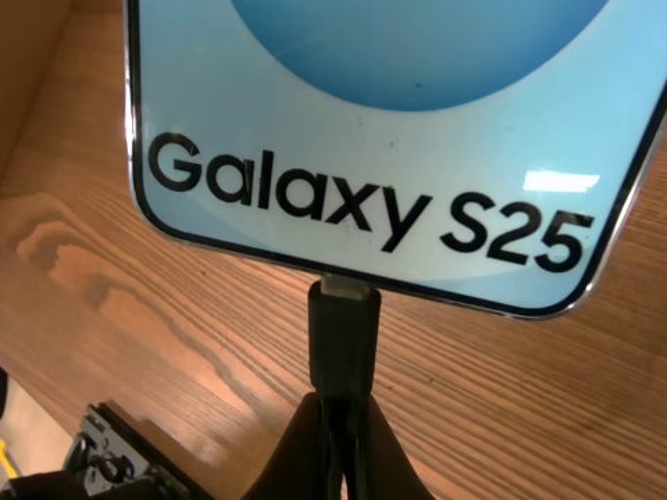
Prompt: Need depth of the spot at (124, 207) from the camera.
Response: About 0.557 meters.

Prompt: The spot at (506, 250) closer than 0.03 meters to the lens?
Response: Nope.

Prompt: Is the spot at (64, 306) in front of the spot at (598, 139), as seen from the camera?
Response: Nope.

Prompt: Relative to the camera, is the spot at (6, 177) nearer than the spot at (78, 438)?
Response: Nope.

